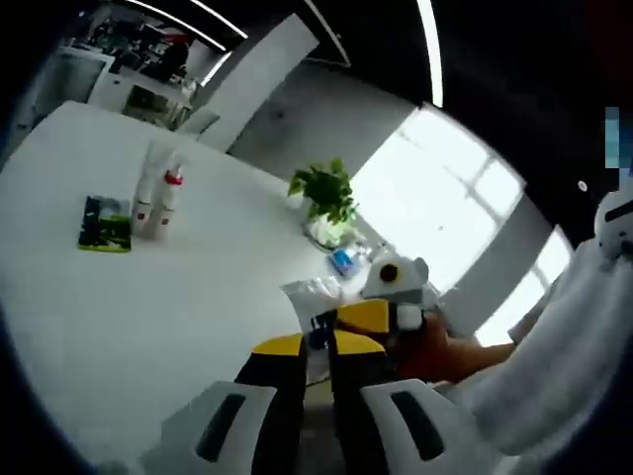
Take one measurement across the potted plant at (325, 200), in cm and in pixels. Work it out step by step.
Actual size ≈ 45.1 cm
Edge pixels: (310, 166), (340, 235)
Apparent size = √((340 − 310)² + (235 − 166)²) = 75 px
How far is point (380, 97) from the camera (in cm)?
242.7
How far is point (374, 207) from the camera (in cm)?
247.4
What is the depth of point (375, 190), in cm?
247.7
